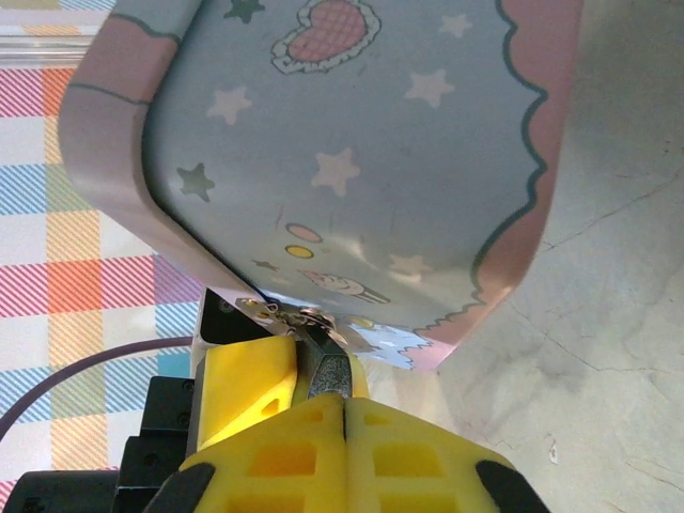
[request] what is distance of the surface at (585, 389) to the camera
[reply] Around 16.2 centimeters.
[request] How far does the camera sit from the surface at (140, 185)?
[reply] Around 6.5 centimeters.
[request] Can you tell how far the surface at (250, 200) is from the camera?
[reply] Around 6.3 centimeters.
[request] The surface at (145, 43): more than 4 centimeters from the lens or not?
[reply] Yes.
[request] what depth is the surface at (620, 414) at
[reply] Around 14.5 centimeters.
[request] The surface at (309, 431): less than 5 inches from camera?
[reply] Yes.
